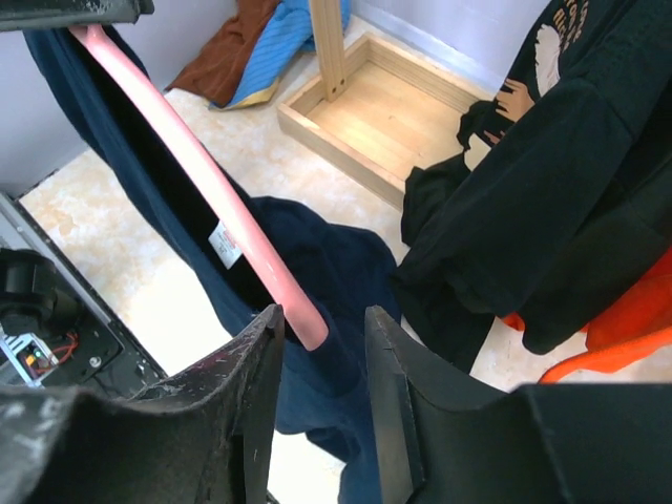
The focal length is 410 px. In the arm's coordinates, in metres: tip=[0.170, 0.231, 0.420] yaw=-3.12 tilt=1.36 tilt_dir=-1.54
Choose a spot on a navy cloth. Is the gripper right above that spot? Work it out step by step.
Navy cloth: at (341, 265)
Spot straight below the gripper: (340, 424)
Gap right in the image ≈ 0.003 m
Gap up in the image ≈ 0.204 m
Image right, in the arm's axes = (cos(yaw), sin(yaw)) = (cos(-3.12), sin(-3.12)) = (-1.000, -0.022)
Image up, in the arm's axes = (-sin(yaw), cos(yaw)) = (0.022, -1.000)
Move = gap right * image right + gap up * image up = 0.003 * (-1.000, -0.022) + 0.204 * (0.022, -1.000) = (0.001, -0.204) m
New position = tip + move = (0.170, 0.231) + (0.001, -0.204) = (0.171, 0.027) m
Length of the move = sqrt(0.001^2 + (-0.204)^2) = 0.204 m
Lined up (within 0.02 m)? 0.204 >= 0.02, so no
